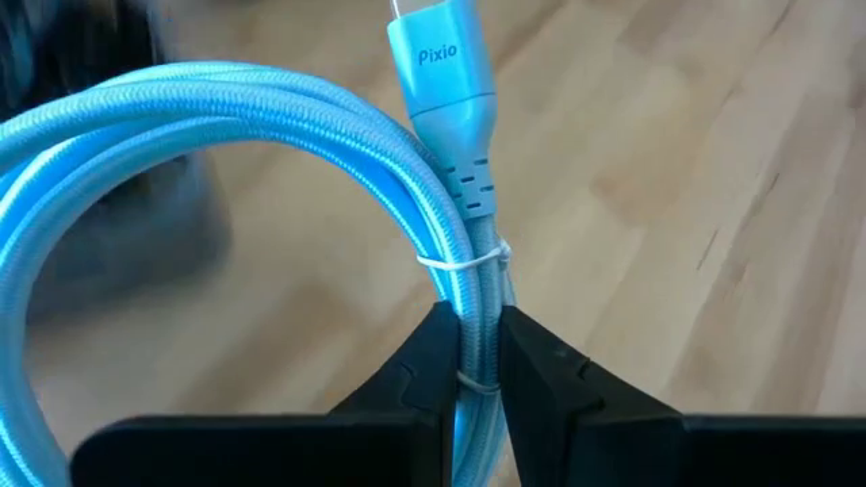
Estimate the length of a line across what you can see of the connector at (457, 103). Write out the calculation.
True size ≈ 1.9 cm
Endpoints: (410, 115), (494, 94)
Size in the image = sqrt((494 - 410)^2 + (115 - 94)^2) = 87 px
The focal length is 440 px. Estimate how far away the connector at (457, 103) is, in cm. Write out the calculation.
Distance from the camera = focal length * true size / size in the image = 440 * 1.9 / 87 = 9.6 cm
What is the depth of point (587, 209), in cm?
24.5
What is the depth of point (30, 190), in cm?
9.4
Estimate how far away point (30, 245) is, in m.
0.097
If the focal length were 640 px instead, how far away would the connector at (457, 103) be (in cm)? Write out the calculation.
Distance from the camera = focal length * true size / size in the image = 640 * 1.9 / 87 = 14.0 cm
